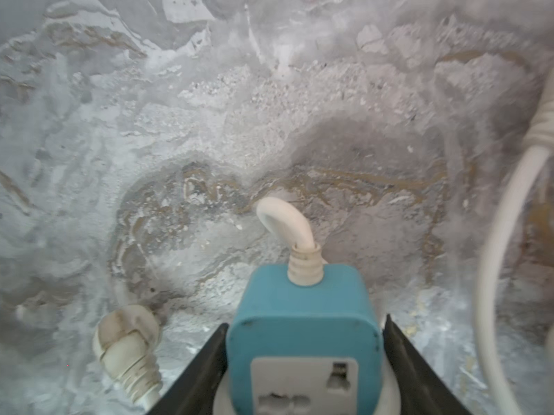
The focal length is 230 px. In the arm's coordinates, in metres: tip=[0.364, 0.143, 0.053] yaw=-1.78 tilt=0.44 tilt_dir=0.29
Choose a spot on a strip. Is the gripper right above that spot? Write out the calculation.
Strip: pixel (302, 315)
Where the gripper would land: (310, 336)
Gap right in the image ≈ 0.003 m
Gap up in the image ≈ 0.022 m
Image right, in the arm's axes = (cos(yaw), sin(yaw)) = (cos(-1.78), sin(-1.78)) = (-0.208, -0.978)
Image up, in the arm's axes = (-sin(yaw), cos(yaw)) = (0.978, -0.208)
Move = gap right × image right + gap up × image up = 0.003 × (-0.208, -0.978) + 0.022 × (0.978, -0.208) = (0.021, -0.008) m
Goal = tip + move = (0.364, 0.143) + (0.021, -0.008) = (0.385, 0.135) m
Length of the move = √(0.021² + (-0.008)²) = 0.022 m
Lined up (within 0.02 m)? 0.022 ≥ 0.02, so no
